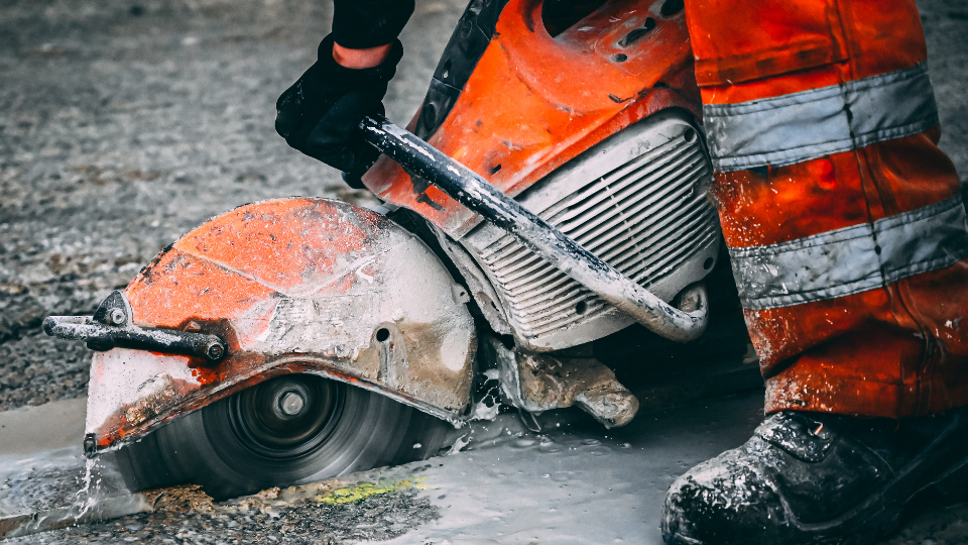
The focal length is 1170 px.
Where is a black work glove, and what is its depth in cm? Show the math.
Pixel: (335, 109)
Edges: (307, 154), (395, 40)
Apparent span = sqrt((395 - 307)^2 + (154 - 40)^2) = 144 px
Real span ≈ 13.9 cm
Depth = focal length * real span / apparent span = 1170 * 13.9 / 144 = 112.9 cm
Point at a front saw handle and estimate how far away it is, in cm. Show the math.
Pixel: (538, 235)
Edges: (363, 123), (699, 335)
Apparent span = sqrt((699 - 363)^2 + (335 - 123)^2) = 397 px
Real span ≈ 37.0 cm
Depth = focal length * real span / apparent span = 1170 * 37.0 / 397 = 109.0 cm
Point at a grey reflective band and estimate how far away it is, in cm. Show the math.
Pixel: (820, 121)
Edges: (709, 143), (933, 97)
Apparent span = sqrt((933 - 709)^2 + (143 - 97)^2) = 229 px
Real span ≈ 19.9 cm
Depth = focal length * real span / apparent span = 1170 * 19.9 / 229 = 101.7 cm
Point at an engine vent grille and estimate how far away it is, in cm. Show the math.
Pixel: (613, 231)
Edges: (506, 304), (710, 173)
Apparent span = sqrt((710 - 506)^2 + (304 - 173)^2) = 242 px
Real span ≈ 23.5 cm
Depth = focal length * real span / apparent span = 1170 * 23.5 / 242 = 113.6 cm
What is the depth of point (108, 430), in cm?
108.4
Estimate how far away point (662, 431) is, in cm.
125.7
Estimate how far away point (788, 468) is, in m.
1.04
